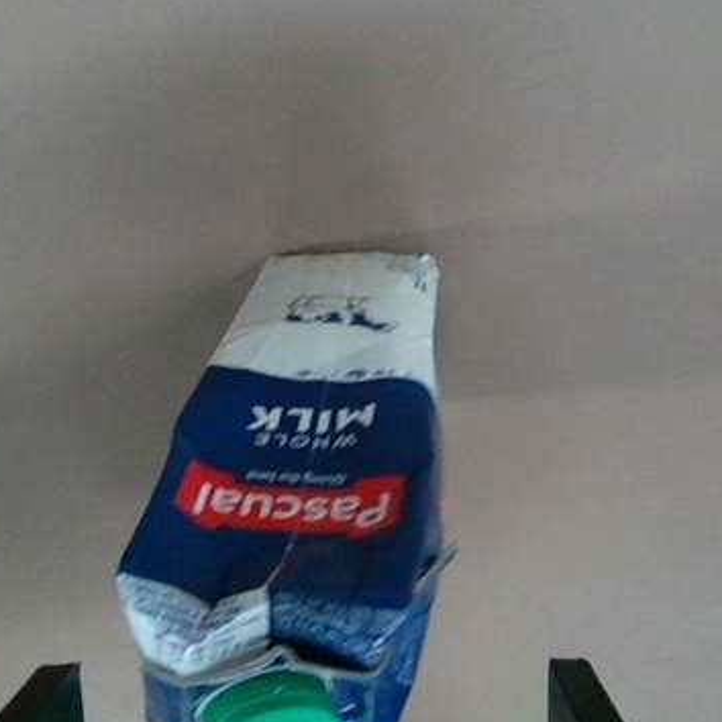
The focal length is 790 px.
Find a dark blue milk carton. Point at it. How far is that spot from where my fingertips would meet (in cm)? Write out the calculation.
Where the fingertips would meet: at (316, 674), depth ≈ 16.4 cm
Dark blue milk carton: at (284, 557), depth ≈ 17.2 cm
Forward = object depth − fingertip depth = 17.2 − 16.4 = 0.8 cm
Right of the fingertips ≈ -0.7 cm
Down from the fingertips ≈ -2.2 cm
Distance = √(forward² + right² + down²) = √(0.8² + (-0.7)² + (-2.2)²) = 2.4 cm
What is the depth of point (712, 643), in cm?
44.7
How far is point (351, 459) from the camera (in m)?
0.202
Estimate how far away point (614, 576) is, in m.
0.423
